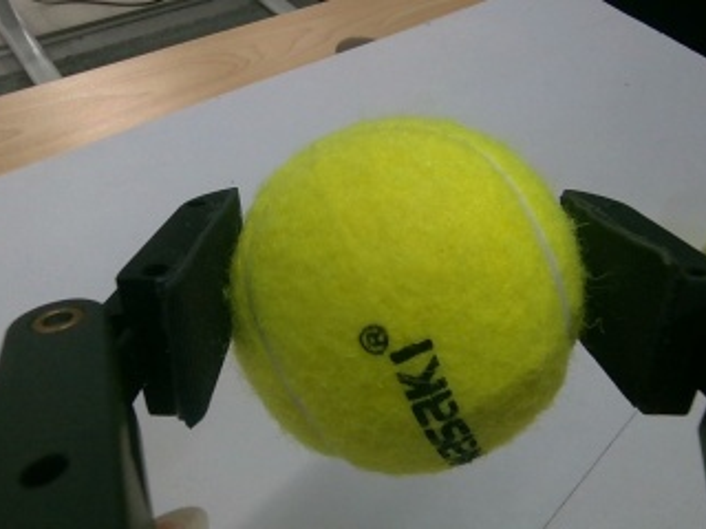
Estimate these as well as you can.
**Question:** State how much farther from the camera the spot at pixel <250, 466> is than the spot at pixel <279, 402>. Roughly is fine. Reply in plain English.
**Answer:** by 10 cm

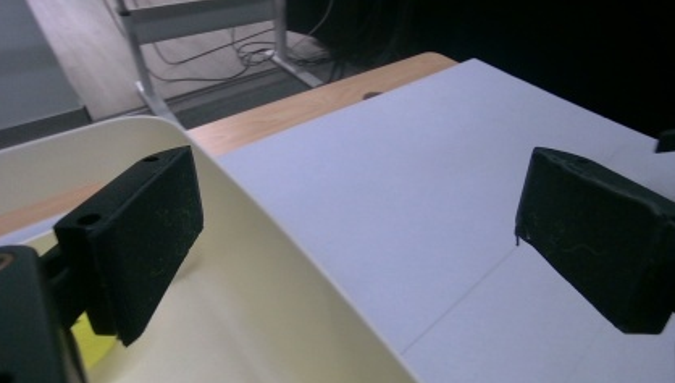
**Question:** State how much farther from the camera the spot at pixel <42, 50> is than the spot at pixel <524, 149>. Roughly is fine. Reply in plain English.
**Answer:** by 78 cm

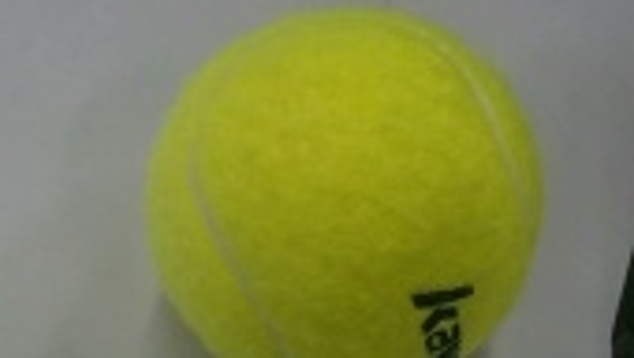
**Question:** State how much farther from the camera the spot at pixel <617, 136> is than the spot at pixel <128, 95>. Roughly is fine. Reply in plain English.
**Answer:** by 3 cm

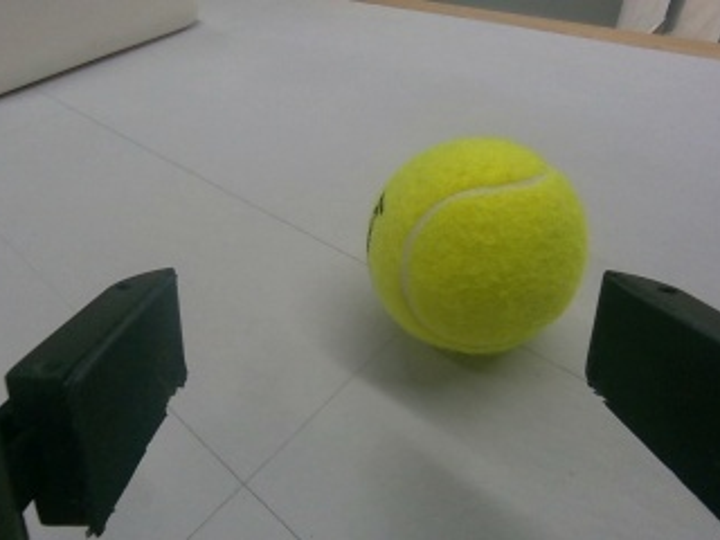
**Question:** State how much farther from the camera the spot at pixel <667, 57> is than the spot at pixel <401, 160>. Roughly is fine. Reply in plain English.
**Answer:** by 8 cm

